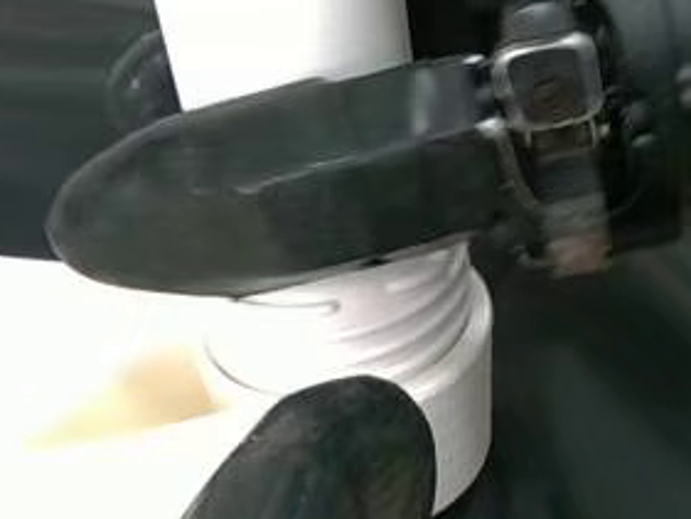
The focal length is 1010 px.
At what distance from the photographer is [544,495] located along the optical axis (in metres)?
0.181

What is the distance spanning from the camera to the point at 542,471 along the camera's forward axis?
0.187 m

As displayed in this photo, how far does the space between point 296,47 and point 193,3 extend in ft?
0.052

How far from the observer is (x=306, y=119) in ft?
0.453

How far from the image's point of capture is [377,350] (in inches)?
6.67

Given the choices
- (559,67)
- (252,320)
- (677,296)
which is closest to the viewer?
(559,67)

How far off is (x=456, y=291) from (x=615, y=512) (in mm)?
51

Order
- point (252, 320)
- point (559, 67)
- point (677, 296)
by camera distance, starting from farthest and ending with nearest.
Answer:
point (677, 296)
point (252, 320)
point (559, 67)

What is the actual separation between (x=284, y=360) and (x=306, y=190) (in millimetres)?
44

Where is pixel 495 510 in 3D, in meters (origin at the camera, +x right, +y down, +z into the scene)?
(0.027, 0.046, 0.180)

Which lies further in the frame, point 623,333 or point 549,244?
point 623,333

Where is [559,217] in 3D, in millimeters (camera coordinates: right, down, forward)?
(30, -6, 141)

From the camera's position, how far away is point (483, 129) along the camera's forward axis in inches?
5.23

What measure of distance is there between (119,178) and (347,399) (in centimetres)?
7.1

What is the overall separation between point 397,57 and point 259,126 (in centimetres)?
2.6

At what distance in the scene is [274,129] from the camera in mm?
139

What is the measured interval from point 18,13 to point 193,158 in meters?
0.296

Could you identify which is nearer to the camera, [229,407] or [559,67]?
[559,67]

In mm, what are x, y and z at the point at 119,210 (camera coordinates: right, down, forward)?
(-31, -7, 149)

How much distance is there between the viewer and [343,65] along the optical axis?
0.486 feet

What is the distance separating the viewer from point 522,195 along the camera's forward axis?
13.9 cm

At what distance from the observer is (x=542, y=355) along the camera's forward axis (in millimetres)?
216

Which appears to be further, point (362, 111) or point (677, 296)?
point (677, 296)
